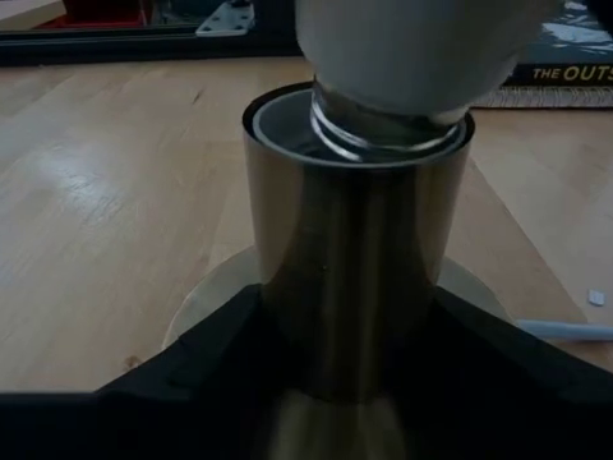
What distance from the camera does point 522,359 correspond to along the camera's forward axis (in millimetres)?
67

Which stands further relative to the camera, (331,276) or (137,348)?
(137,348)

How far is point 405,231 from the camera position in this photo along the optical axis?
7.5 centimetres

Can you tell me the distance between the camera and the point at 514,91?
32.2 centimetres

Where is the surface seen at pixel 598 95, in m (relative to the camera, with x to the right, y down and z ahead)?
(0.224, -0.103, 0.315)

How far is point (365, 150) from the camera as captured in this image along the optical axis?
7.0 cm

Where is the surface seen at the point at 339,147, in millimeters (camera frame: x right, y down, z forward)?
(6, -14, 72)

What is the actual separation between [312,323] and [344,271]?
14 mm

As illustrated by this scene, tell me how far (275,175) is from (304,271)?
0.063 feet

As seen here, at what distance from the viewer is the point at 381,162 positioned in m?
0.071

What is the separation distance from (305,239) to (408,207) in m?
0.019

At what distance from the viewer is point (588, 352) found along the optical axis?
0.140 meters

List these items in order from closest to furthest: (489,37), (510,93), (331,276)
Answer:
(489,37), (331,276), (510,93)

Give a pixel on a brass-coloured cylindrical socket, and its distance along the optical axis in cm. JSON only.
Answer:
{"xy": [359, 257], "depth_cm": 7.6}

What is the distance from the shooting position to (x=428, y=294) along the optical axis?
3.43 inches

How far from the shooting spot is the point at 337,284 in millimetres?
78

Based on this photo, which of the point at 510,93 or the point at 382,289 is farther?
the point at 510,93

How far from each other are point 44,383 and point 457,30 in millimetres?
154
